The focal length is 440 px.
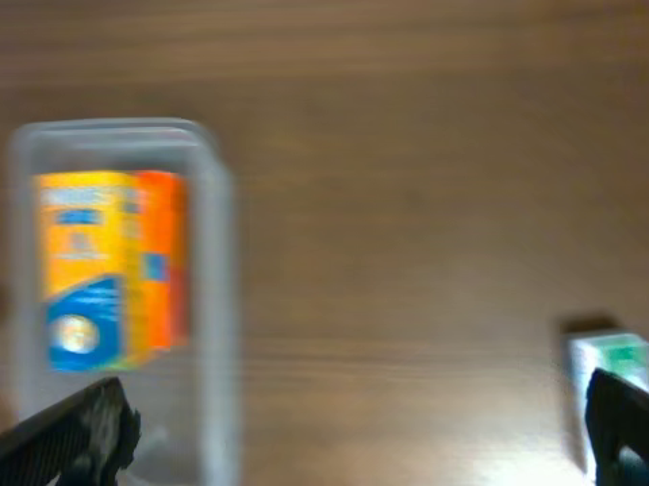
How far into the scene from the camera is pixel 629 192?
38.0cm

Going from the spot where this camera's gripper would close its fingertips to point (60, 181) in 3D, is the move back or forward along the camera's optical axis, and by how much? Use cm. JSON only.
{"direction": "forward", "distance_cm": 22.1}

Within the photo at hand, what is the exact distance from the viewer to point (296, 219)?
39.6cm

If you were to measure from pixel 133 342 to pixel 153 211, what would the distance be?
10.0 centimetres

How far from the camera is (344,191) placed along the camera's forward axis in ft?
1.29

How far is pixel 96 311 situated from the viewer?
12.43 inches

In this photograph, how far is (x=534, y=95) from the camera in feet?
1.27

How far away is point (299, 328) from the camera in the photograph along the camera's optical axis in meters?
0.40

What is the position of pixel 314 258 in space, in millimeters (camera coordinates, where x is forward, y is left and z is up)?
(395, 9, -14)

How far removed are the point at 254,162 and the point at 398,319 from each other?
0.626 ft

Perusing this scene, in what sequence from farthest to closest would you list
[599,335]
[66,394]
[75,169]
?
[66,394] → [599,335] → [75,169]

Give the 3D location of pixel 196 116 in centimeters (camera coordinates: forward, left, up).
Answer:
(40.3, 11.6, 11.5)

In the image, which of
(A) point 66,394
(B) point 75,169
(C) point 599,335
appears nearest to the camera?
(B) point 75,169

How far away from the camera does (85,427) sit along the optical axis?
0.08m

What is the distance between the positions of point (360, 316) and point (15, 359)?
12.51 inches

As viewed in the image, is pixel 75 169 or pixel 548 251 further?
pixel 548 251

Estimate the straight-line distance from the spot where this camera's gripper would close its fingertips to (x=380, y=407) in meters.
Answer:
0.32

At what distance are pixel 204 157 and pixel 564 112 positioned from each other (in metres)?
0.33

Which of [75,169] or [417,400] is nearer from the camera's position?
[75,169]

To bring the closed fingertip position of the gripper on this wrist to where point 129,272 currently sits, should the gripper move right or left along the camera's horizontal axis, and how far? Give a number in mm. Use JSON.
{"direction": "left", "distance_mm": 145}

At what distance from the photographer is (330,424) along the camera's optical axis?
392 millimetres

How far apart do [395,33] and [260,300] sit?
272mm

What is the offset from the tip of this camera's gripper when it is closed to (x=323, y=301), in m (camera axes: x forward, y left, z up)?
(0.299, 0.003, -0.018)

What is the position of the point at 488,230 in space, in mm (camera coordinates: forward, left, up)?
(387, -147, 11)

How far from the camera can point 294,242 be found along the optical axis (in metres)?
0.40

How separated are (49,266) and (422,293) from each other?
0.963 ft
